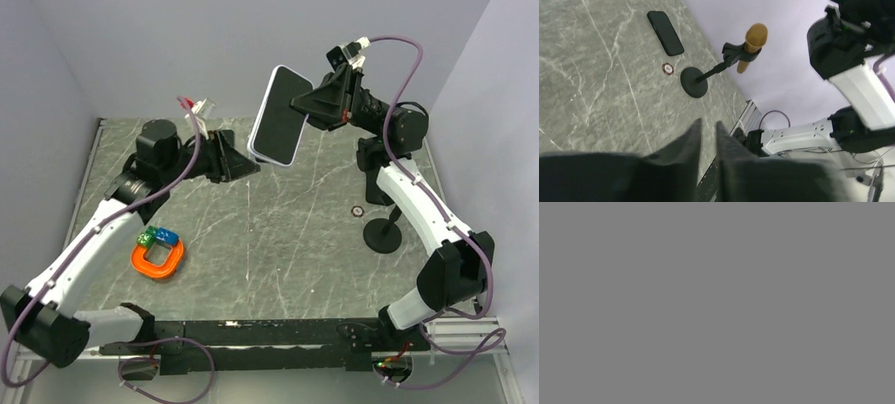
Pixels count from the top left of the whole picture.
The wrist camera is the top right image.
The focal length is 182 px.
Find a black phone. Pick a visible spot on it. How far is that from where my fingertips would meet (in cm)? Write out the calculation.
Where the fingertips would meet: pixel (709, 123), depth ≈ 14.9 cm
Black phone: pixel (665, 33), depth ≈ 58.0 cm
Forward = object depth − fingertip depth = 58.0 − 14.9 = 43.1 cm
Right of the fingertips ≈ -15.8 cm
Down from the fingertips ≈ -23.8 cm
Distance = √(forward² + right² + down²) = √(43.1² + (-15.8)² + (-23.8)²) = 51.7 cm
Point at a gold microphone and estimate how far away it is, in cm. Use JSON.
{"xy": [754, 40], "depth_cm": 39.4}
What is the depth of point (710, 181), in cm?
55.4
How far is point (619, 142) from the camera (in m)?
0.403
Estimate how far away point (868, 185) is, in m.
0.708
